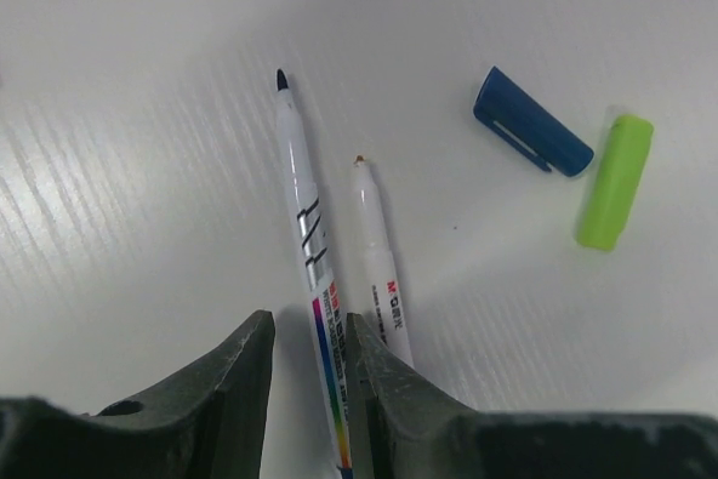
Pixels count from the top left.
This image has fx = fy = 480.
> Is the gripper located right or left of the blue cap at x=506, y=109 in the camera view?
left
> Horizontally in the photo, is the path from the light green cap at x=627, y=148 to the blue cap at x=506, y=109 to the right or to the left?
left
